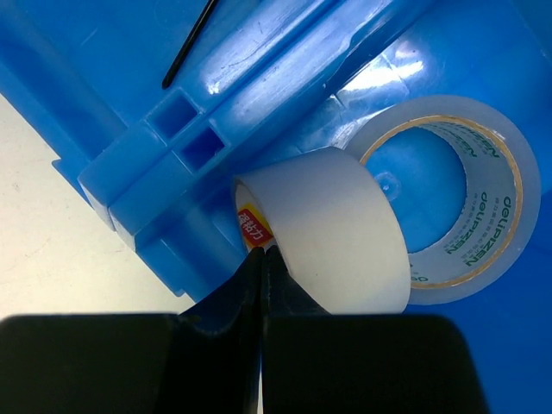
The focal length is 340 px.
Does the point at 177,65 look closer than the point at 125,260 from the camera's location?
Yes

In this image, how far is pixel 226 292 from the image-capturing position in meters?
0.09

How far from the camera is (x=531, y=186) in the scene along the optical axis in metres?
0.15

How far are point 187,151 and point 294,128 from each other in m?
0.11

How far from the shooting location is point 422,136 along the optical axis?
0.630 feet

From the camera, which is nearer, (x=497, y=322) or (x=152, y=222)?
(x=152, y=222)

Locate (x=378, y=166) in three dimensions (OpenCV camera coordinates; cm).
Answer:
(5.8, -2.5, 19.5)

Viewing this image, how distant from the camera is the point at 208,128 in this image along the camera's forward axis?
89 mm

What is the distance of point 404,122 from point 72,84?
167 millimetres

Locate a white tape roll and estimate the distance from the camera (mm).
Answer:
(336, 233), 120 mm

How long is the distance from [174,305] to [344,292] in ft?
0.46

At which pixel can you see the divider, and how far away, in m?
[259,78], 0.086 m

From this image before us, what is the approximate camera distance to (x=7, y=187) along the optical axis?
0.20 m

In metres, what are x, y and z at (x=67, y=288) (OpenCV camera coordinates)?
(-0.135, 0.051, 0.217)

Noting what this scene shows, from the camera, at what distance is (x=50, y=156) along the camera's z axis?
0.20m

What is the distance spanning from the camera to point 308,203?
12.3 centimetres

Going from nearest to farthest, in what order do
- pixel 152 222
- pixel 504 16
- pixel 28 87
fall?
pixel 152 222, pixel 28 87, pixel 504 16

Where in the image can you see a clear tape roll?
(509, 198)

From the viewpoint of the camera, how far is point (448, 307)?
0.571ft

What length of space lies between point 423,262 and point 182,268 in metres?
0.13
